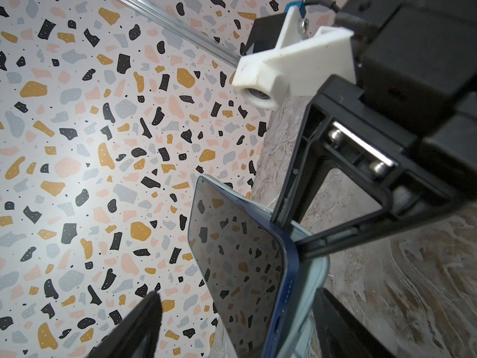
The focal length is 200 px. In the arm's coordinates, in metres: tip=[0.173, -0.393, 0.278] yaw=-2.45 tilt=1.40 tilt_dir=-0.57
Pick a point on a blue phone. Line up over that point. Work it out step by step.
Blue phone: pixel (244, 252)
Going straight down, the gripper lands at: (261, 304)
Offset right in the picture ≈ -0.005 m
Offset up in the picture ≈ 0.027 m
Picture right, in the arm's axes = (cos(yaw), sin(yaw)) = (cos(-2.45), sin(-2.45)) = (-0.770, -0.638)
Picture up, in the arm's axes = (-sin(yaw), cos(yaw)) = (0.638, -0.770)
Move = offset right × picture right + offset up × picture up = -0.005 × (-0.770, -0.638) + 0.027 × (0.638, -0.770) = (0.021, -0.018) m
Target = tip + move = (0.173, -0.393) + (0.021, -0.018) = (0.194, -0.411) m
Length of the move = √(0.021² + (-0.018)²) = 0.028 m
Lined up before moving (within 0.02 m)? 0.028 ≥ 0.02, so no
